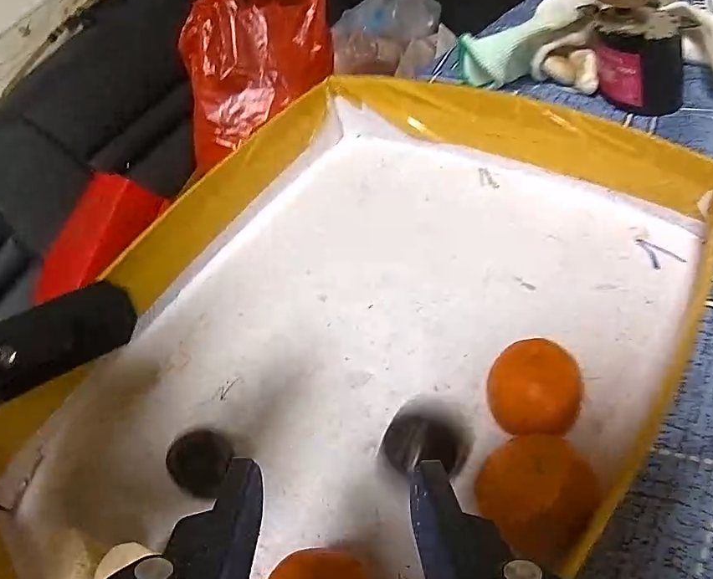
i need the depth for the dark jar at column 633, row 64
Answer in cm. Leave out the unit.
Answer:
24.6
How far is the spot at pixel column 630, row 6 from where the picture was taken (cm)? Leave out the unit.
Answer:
22.9
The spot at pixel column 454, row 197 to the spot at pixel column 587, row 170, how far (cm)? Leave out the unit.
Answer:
6.8
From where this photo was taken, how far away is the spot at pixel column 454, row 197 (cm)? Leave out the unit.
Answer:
25.4
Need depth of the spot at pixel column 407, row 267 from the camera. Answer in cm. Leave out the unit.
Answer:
23.3
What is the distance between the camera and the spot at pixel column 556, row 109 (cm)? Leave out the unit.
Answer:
21.6
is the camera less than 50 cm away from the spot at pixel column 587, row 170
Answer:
yes
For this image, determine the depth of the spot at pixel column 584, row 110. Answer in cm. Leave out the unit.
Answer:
28.2
